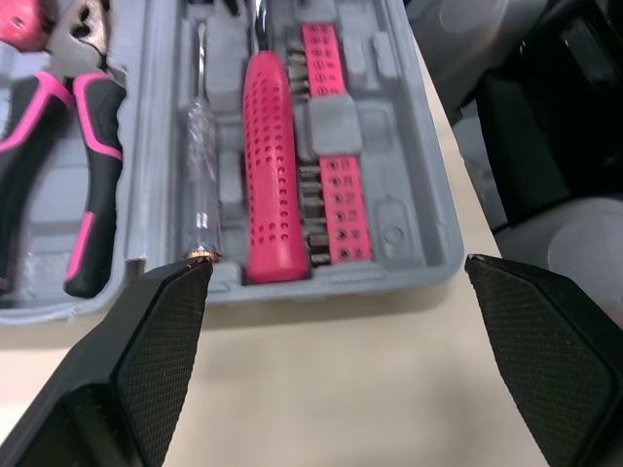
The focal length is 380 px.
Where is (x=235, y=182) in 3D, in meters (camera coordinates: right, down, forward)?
(-0.031, -0.021, 0.158)

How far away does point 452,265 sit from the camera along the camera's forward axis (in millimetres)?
142

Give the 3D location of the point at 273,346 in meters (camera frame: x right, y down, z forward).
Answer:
(-0.014, 0.042, 0.142)

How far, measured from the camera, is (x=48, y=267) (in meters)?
0.144

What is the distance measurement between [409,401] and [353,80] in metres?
0.137

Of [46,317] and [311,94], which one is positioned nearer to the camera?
[46,317]

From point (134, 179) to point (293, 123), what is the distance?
7.0 centimetres

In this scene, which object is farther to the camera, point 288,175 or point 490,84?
point 490,84

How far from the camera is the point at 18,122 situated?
0.159 metres

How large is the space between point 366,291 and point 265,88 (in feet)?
0.319

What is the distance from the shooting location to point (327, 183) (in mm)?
155

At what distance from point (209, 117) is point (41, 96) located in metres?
0.072

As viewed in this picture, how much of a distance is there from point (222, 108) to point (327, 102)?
4.7 cm

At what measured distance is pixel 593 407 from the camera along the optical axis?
0.059 m

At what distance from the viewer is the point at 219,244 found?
147 mm

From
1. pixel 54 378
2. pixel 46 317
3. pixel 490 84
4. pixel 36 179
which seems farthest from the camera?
pixel 490 84

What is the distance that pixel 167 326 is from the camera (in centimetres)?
7.2

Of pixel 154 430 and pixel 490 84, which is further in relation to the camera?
pixel 490 84

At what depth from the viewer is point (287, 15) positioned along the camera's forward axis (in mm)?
191

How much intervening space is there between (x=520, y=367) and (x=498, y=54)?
0.351m

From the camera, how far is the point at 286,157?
15.3 centimetres

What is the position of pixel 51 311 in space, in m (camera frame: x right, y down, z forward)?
(-0.090, 0.027, 0.132)

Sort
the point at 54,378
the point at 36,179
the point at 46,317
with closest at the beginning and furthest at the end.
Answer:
the point at 54,378 → the point at 46,317 → the point at 36,179
